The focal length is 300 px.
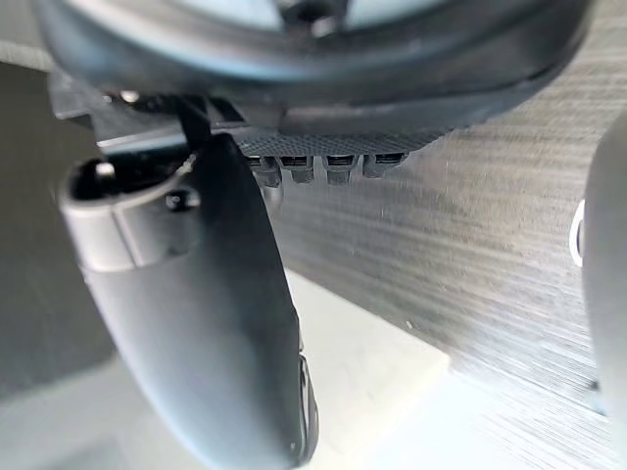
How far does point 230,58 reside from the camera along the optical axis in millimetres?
48

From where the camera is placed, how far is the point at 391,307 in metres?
0.780

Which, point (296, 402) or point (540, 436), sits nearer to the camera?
point (296, 402)

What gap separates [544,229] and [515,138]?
0.176m

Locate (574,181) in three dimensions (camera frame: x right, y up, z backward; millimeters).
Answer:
(439, 104, -491)

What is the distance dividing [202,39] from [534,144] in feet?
2.127

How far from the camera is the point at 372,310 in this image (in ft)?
2.527

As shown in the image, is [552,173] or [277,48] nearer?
[277,48]

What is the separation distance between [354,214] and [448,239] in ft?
0.866

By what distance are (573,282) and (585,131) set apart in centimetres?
25.5

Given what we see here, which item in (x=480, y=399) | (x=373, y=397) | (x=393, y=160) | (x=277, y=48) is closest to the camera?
(x=277, y=48)

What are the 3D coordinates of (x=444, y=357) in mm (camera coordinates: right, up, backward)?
(277, -251, -637)

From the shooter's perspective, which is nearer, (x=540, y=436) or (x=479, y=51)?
(x=479, y=51)

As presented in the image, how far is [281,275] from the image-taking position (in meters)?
0.073

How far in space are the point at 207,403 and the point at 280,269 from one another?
32mm

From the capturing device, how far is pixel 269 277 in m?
0.067

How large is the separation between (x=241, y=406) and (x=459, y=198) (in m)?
0.660

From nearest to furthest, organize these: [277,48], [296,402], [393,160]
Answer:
[277,48] < [296,402] < [393,160]

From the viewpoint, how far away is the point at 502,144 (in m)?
0.558

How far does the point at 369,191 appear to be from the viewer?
2.554ft

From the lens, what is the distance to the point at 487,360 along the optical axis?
62.7cm

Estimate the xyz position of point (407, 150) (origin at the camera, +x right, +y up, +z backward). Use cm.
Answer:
(2.9, 3.0, -9.4)

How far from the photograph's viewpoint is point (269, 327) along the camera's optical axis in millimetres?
67
